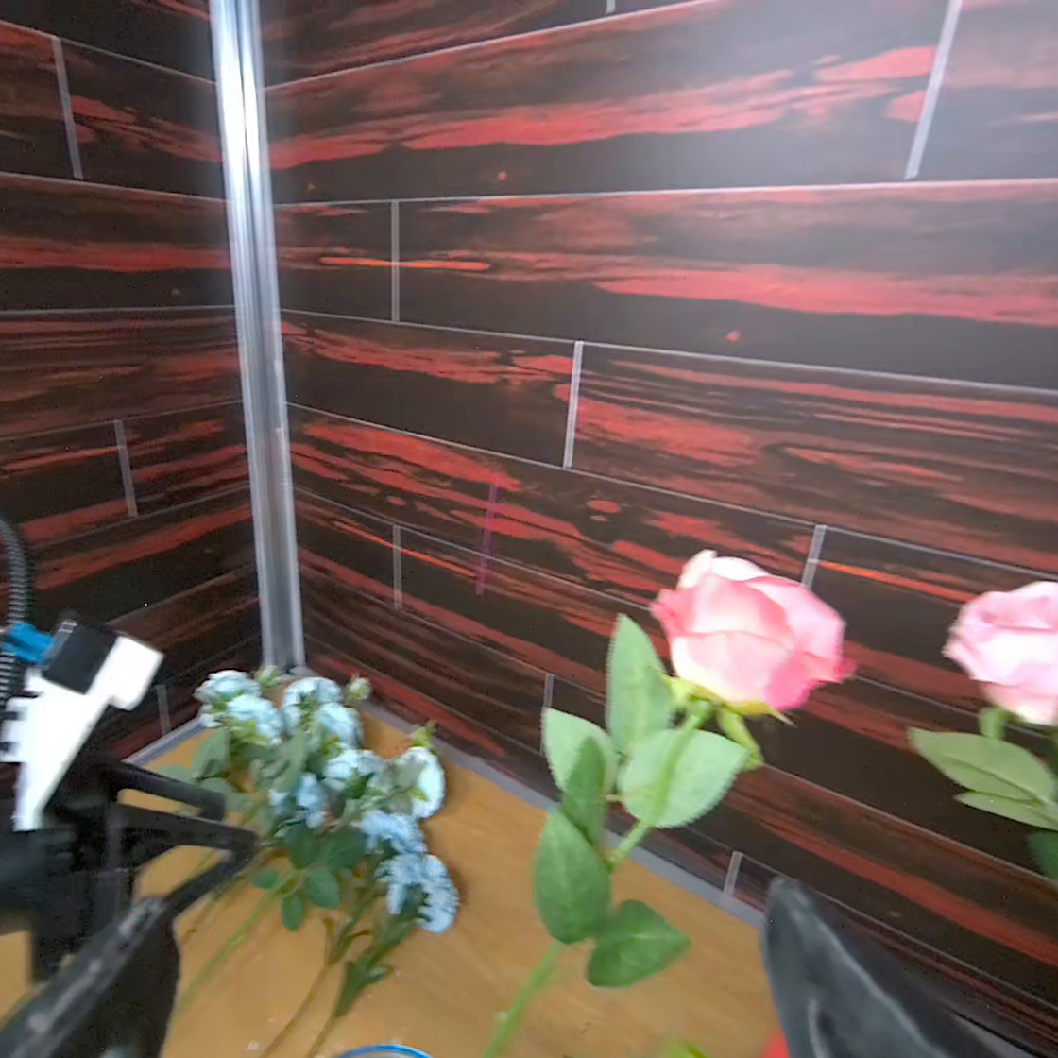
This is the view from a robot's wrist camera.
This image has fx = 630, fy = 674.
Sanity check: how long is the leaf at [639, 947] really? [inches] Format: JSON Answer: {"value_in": 1.5}
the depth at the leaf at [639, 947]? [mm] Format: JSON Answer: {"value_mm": 252}
